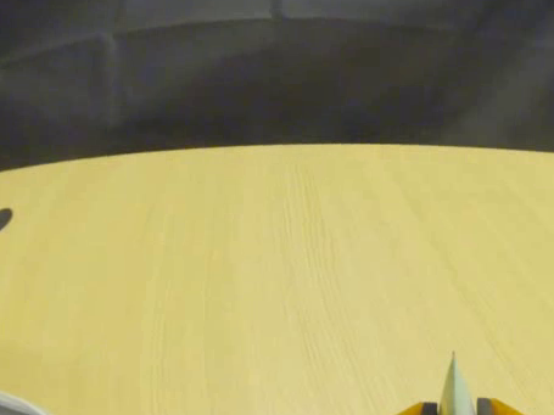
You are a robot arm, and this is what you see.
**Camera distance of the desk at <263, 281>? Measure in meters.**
I'd estimate 0.363 m.

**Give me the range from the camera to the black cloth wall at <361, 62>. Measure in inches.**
The depth is 28.6 in.

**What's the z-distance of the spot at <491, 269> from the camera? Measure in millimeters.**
Roughly 362 mm from the viewpoint.

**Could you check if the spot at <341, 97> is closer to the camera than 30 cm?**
no

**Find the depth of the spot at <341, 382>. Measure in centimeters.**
The depth is 26.5 cm.

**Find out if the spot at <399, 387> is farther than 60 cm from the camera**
no

